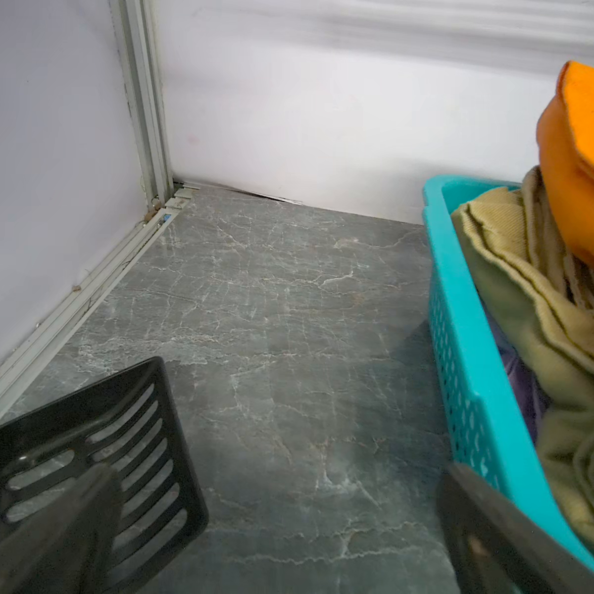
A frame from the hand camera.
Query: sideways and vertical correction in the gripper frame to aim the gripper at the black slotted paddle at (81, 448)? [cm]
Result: Left by 11.0 centimeters, down by 7.6 centimeters.
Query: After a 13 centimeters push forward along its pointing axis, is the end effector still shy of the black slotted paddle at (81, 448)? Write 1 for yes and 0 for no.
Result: 0
